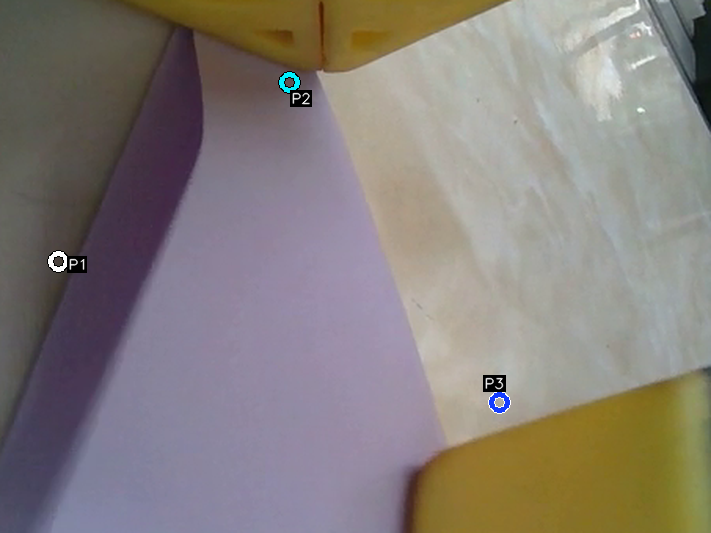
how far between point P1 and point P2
4.2 centimetres
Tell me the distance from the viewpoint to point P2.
8.8 centimetres
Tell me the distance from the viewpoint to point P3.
12.3 centimetres
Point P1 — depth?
6.2 centimetres
